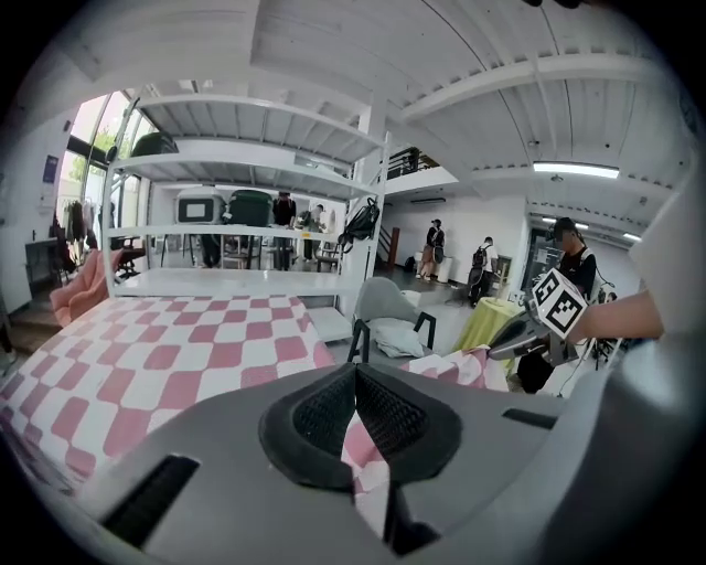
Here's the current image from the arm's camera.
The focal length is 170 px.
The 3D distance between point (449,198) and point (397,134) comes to 3.1 m.
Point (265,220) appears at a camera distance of 1.0 m.
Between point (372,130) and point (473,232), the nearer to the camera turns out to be point (372,130).
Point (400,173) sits 4.5 m from the camera.
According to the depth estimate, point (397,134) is 1.8 m from the camera.
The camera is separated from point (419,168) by 4.0 m.
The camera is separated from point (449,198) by 4.0 m.
